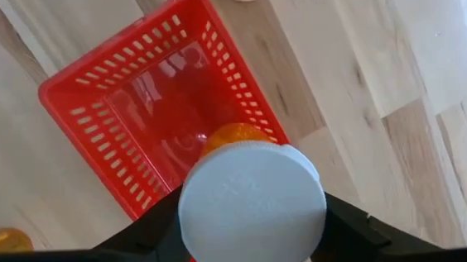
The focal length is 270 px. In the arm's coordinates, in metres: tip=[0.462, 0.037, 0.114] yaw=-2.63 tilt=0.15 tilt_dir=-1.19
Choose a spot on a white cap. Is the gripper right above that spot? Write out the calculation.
White cap: pixel (252, 209)
Spot straight below the gripper: (250, 192)
Error right in the image ≈ -0.003 m
Error up in the image ≈ 0.007 m (measured in the arm's xy plane; from this camera angle, the point appears below the landing spot)
Image right, in the arm's axes = (cos(yaw), sin(yaw)) = (cos(-2.63), sin(-2.63)) = (-0.872, -0.490)
Image up, in the arm's axes = (-sin(yaw), cos(yaw)) = (0.490, -0.872)
Move = error right × image right + error up × image up = -0.003 × (-0.872, -0.490) + 0.007 × (0.490, -0.872) = (0.006, -0.005) m
Target = tip + move = (0.462, 0.037) + (0.006, -0.005) = (0.468, 0.032) m
Distance to move = √(0.006² + (-0.005)²) = 0.008 m
Lined up (within 0.02 m)? 0.008 < 0.02, so yes
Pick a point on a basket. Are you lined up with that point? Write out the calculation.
Basket: pixel (138, 101)
Spot straight below the gripper: (250, 192)
Error right in the image ≈ -0.075 m
Error up in the image ≈ 0.032 m
Image right, in the arm's axes = (cos(yaw), sin(yaw)) = (cos(-2.63), sin(-2.63)) = (-0.872, -0.490)
Image up, in the arm's axes = (-sin(yaw), cos(yaw)) = (0.490, -0.872)
Move = error right × image right + error up × image up = -0.075 × (-0.872, -0.490) + 0.032 × (0.490, -0.872) = (0.081, 0.009) m
Target = tip + move = (0.462, 0.037) + (0.081, 0.009) = (0.543, 0.046) m
Distance to move = √(0.081² + 0.009²) = 0.081 m
Lined up (within 0.02 m)? 0.081 ≥ 0.02, so no
